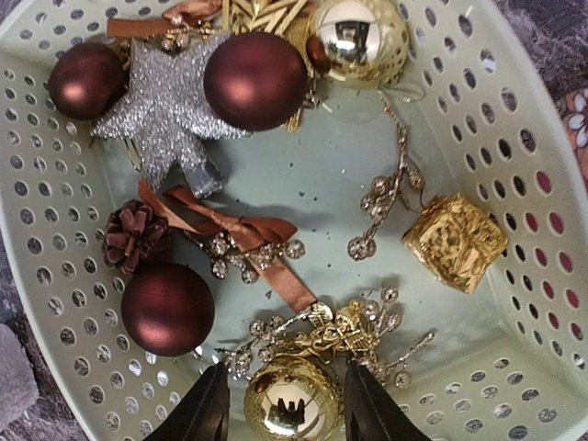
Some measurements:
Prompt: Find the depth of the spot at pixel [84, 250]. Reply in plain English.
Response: It's about 142 mm away.

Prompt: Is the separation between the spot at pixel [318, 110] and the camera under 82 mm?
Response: no

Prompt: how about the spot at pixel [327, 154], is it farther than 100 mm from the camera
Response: yes

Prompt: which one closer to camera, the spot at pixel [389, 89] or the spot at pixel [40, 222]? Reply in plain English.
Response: Going with the spot at pixel [40, 222].

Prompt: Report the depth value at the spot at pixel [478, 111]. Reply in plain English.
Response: Roughly 103 mm from the viewpoint.

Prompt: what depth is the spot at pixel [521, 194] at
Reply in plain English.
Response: The depth is 97 mm.

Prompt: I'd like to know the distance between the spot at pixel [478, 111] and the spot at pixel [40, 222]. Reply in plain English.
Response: I'd say 200 mm.

